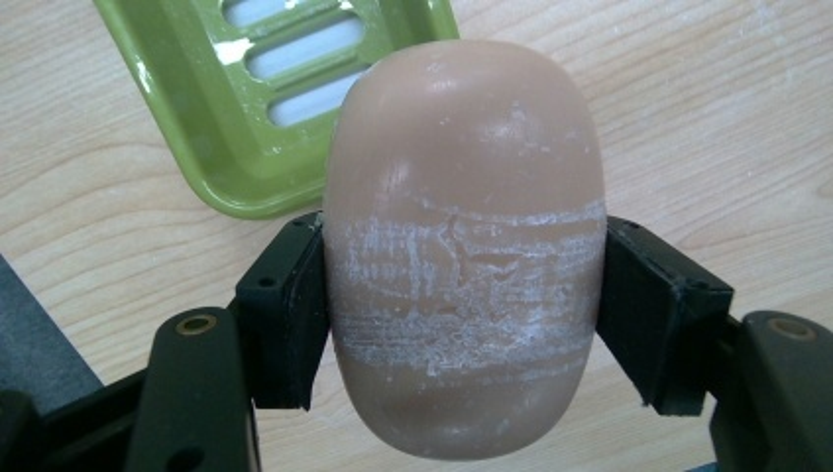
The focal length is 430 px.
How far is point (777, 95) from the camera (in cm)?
16.3
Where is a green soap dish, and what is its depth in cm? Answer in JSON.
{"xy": [246, 65], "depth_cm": 14.9}
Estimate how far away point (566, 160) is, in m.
0.070
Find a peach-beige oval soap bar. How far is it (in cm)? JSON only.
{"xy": [464, 195], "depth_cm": 6.6}
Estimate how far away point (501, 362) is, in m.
0.073
